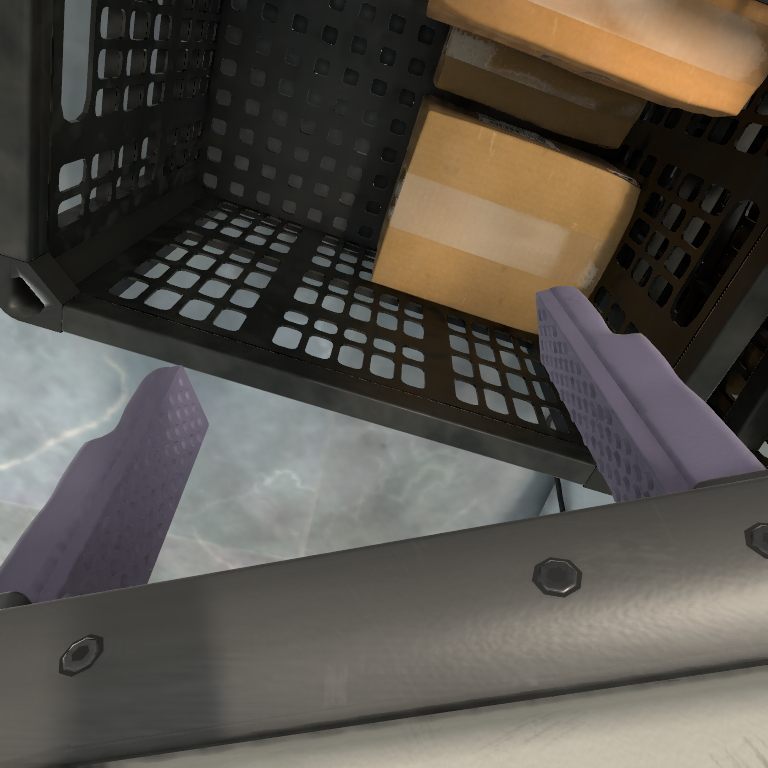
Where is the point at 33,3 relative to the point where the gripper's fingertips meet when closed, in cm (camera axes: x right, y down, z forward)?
(-16.5, -17.9, 13.1)

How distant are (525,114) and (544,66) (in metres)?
0.036

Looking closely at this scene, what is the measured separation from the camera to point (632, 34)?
13.24 inches

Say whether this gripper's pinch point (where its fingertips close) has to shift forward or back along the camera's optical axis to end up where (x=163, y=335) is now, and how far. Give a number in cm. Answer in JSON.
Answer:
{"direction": "forward", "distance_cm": 21.6}

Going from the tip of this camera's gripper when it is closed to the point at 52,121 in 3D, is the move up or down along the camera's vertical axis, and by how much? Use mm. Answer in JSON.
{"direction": "up", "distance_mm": 142}

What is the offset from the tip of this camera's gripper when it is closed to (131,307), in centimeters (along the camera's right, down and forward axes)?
(-16.0, -4.4, 23.1)

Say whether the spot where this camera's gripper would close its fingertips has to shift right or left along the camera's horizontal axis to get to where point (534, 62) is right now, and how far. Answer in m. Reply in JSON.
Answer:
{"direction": "right", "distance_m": 0.125}

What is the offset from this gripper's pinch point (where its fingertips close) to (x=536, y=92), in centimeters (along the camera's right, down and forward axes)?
(12.9, -23.0, 32.0)

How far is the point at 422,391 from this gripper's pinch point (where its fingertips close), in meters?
0.261

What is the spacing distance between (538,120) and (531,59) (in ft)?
0.149

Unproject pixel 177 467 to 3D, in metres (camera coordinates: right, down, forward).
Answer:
(-0.048, 0.019, 0.135)

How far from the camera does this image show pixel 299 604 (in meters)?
0.062

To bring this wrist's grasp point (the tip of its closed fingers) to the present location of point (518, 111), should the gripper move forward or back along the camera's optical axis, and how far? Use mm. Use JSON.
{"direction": "forward", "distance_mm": 328}

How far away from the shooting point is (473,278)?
19.89 inches

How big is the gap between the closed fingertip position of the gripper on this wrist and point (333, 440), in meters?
0.650

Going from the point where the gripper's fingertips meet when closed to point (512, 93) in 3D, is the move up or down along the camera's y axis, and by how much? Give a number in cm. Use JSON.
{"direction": "up", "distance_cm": 23.0}

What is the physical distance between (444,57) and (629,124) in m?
0.162

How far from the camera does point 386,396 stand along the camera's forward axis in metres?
0.390

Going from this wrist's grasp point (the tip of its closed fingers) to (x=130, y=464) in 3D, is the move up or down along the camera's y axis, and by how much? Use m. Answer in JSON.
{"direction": "down", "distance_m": 0.022}

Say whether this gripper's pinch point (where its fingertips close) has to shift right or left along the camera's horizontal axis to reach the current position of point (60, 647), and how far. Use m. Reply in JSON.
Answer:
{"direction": "left", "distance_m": 0.030}
